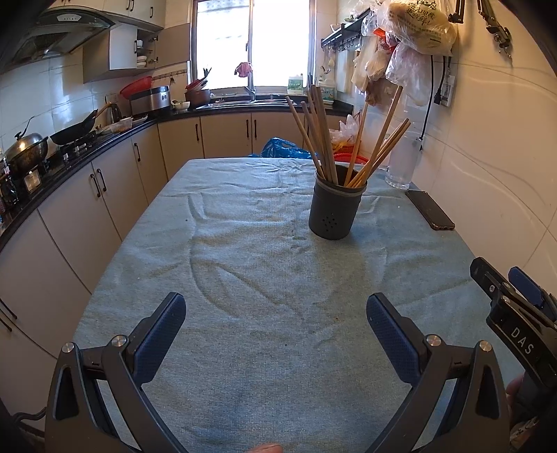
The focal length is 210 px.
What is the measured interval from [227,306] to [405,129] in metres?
0.35

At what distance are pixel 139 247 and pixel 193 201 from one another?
15.3 cm

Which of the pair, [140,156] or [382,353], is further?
[140,156]

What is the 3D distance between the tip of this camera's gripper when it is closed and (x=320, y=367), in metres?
0.12

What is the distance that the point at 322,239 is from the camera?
34.1 centimetres

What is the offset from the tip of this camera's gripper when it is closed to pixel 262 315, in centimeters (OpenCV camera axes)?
(-1.7, 6.1, 10.3)

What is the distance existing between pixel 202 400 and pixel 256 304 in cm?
13.1

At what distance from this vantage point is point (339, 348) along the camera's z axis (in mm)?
201

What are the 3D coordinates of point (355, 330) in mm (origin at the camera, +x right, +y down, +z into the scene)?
(91, 114, 218)

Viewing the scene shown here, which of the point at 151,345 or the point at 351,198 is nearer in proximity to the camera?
the point at 151,345

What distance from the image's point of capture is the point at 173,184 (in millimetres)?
479

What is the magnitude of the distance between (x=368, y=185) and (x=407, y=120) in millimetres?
273

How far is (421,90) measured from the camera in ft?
1.64

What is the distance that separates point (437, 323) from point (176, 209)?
0.49 meters

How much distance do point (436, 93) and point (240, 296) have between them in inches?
32.11

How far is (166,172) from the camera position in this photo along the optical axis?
4.982ft

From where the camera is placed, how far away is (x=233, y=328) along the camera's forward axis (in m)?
0.22

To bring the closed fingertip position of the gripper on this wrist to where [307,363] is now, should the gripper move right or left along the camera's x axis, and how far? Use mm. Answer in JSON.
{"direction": "right", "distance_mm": 31}

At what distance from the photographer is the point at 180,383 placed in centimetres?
15.9

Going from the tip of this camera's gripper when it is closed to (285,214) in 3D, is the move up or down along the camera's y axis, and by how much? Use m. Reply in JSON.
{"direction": "up", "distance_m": 0.067}

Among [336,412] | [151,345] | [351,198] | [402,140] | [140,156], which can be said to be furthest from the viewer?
[140,156]

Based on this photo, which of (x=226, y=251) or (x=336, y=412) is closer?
(x=336, y=412)

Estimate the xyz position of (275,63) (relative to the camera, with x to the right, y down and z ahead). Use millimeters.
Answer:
(-10, -1543, 1510)

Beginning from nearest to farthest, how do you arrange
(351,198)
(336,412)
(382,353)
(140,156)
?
(336,412)
(382,353)
(351,198)
(140,156)

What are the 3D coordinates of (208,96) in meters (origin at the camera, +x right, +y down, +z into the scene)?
(-0.590, -1.170, 1.514)

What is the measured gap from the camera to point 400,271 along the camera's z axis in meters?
0.29

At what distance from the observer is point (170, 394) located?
0.15m
